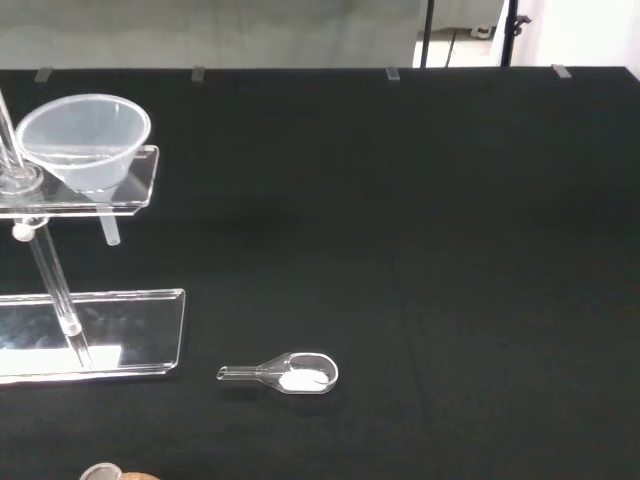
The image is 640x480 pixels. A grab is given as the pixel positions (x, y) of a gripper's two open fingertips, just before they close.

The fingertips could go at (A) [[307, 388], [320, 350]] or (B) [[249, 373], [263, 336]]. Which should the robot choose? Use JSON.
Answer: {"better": "A", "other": "slips"}

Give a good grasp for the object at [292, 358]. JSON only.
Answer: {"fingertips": [[304, 393], [316, 346]]}

